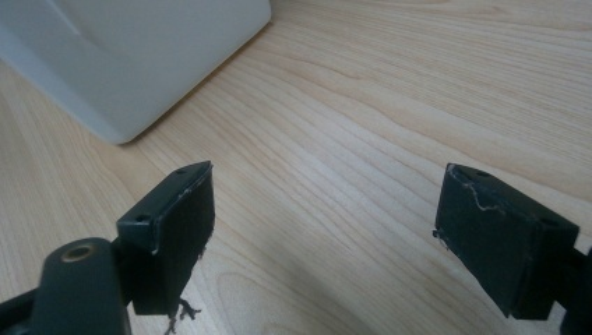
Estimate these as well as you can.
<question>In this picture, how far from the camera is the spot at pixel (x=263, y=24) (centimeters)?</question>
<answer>23.1 centimeters</answer>
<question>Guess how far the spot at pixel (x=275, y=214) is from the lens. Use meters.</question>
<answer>0.141 meters</answer>
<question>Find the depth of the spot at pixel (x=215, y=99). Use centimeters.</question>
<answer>20.1 centimeters</answer>
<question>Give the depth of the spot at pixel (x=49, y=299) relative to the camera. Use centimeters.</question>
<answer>4.9 centimeters</answer>
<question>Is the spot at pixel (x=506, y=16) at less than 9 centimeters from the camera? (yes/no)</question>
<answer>no</answer>
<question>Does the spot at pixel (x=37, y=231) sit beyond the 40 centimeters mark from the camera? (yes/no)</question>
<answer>no</answer>
